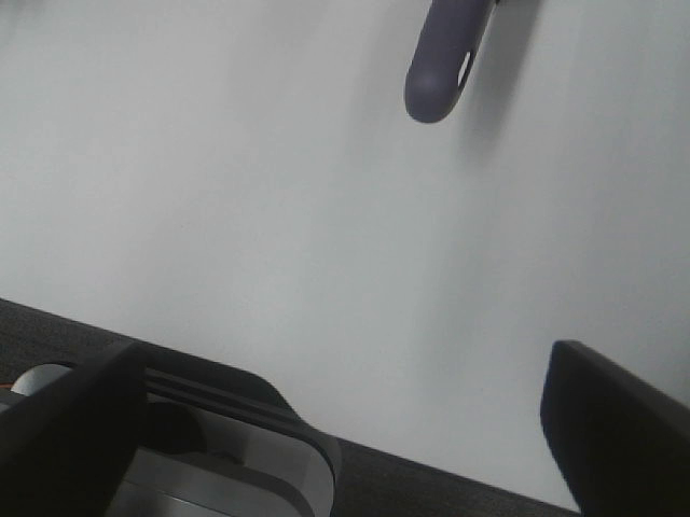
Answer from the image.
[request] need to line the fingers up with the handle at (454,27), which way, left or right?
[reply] Right.
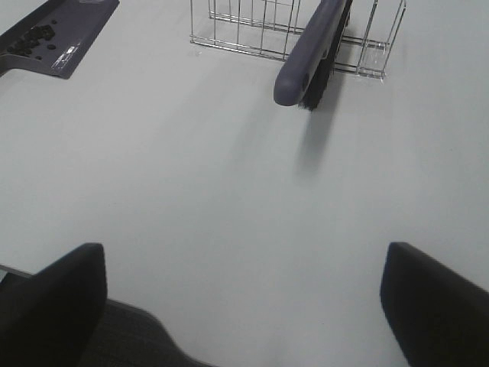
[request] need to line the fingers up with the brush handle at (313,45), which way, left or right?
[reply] Right.
